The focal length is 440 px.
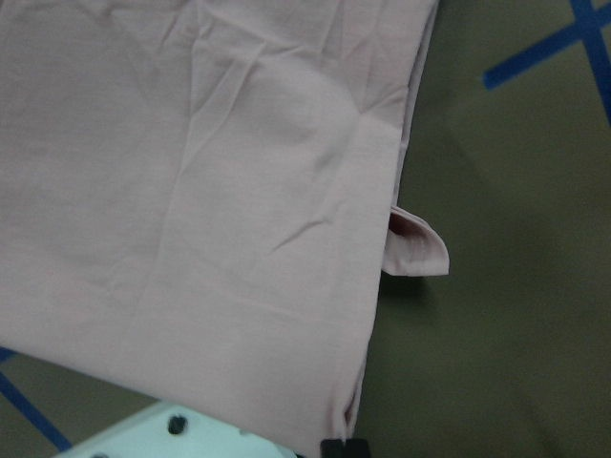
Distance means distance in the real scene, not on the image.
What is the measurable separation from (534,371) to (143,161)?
0.27 m

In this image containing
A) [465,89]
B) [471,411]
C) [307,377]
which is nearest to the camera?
[307,377]

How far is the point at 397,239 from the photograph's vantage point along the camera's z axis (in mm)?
231

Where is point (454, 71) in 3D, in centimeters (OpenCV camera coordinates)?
(7.7, -8.2, 23.0)

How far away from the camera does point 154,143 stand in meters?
0.24

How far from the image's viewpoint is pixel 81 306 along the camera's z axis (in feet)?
0.78

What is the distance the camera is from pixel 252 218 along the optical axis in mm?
230

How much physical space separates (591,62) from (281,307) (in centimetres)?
20.7

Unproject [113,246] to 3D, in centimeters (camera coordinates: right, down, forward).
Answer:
(-10.4, 1.0, 23.8)

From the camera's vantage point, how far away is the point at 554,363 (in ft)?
0.92

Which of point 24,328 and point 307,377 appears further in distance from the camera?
point 24,328

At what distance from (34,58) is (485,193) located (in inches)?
9.86

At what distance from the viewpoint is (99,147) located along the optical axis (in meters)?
0.24

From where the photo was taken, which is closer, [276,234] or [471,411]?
[276,234]

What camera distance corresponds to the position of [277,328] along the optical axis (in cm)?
22.1

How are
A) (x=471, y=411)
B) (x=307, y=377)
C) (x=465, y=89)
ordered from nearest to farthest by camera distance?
(x=307, y=377) → (x=465, y=89) → (x=471, y=411)

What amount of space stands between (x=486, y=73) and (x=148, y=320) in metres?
0.22

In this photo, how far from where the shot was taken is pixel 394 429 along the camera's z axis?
0.29 metres

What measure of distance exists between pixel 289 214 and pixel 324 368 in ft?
0.26

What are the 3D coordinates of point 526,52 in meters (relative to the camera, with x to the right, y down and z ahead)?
(0.114, -0.091, 0.229)

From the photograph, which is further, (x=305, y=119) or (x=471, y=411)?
(x=471, y=411)

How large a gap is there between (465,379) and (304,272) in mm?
141

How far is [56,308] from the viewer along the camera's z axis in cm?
23.8
